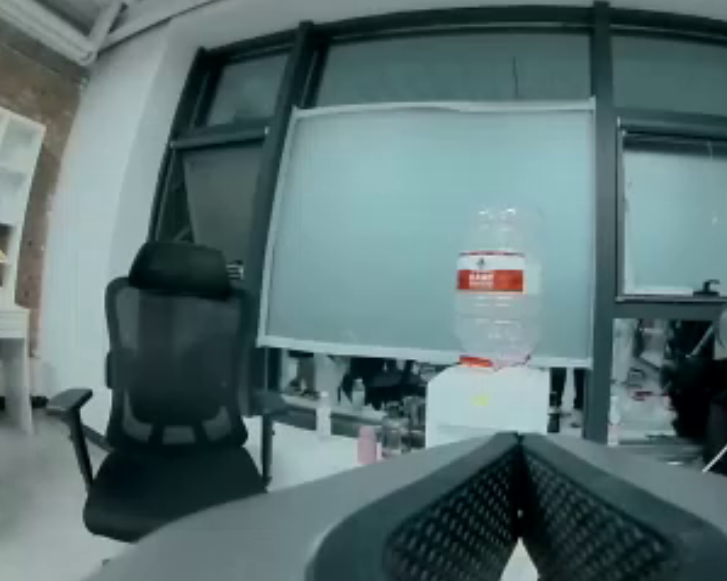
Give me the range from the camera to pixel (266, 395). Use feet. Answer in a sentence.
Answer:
Seen from the camera, pixel (266, 395) lies at a depth of 3.8ft.
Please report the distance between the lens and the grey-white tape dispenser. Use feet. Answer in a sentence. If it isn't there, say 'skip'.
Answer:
skip
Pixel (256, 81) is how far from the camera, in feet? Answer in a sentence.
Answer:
The camera sees pixel (256, 81) at a depth of 7.2ft.
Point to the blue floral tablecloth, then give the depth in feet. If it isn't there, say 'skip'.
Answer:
skip
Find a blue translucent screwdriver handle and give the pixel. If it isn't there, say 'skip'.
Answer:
skip
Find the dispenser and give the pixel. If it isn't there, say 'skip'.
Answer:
(480, 404)
